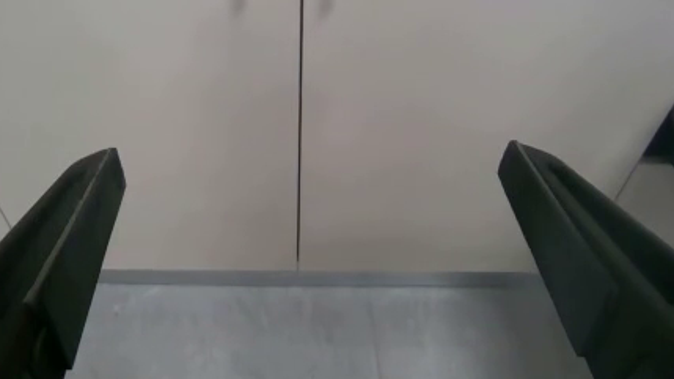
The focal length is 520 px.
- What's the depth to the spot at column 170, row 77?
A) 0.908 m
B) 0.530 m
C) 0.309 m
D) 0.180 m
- B
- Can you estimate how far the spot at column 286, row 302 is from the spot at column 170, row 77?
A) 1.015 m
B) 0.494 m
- B
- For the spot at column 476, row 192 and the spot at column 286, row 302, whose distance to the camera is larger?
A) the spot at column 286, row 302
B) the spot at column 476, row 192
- A
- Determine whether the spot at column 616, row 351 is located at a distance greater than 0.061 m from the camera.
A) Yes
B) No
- A
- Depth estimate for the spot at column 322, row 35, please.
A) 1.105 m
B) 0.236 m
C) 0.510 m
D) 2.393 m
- C
